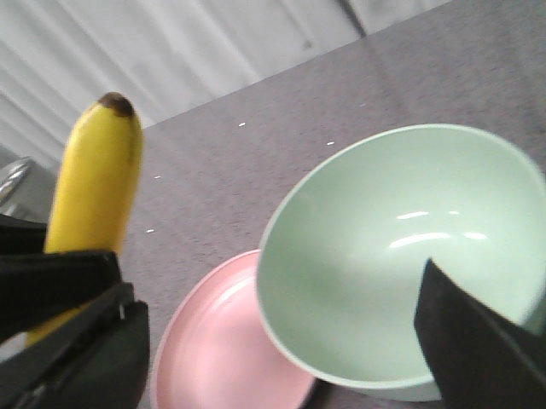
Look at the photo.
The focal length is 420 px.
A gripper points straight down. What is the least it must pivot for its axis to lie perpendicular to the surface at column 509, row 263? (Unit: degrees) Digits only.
44

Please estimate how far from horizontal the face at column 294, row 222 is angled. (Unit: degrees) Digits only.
72

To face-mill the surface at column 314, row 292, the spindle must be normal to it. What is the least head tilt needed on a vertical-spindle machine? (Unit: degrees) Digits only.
60

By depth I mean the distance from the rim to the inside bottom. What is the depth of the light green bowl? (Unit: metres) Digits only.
0.09

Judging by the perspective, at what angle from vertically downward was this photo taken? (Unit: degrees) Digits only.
56

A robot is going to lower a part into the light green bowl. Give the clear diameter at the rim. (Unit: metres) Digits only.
0.19

